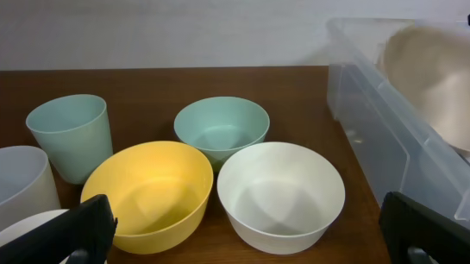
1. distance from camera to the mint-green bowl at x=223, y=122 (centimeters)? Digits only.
41.6
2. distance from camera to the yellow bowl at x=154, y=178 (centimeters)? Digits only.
32.2
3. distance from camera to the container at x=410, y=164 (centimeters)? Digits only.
22.3
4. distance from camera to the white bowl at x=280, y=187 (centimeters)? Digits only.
31.7
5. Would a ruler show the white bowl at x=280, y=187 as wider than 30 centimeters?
No
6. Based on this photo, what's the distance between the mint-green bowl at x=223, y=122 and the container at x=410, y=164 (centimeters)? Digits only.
25.7
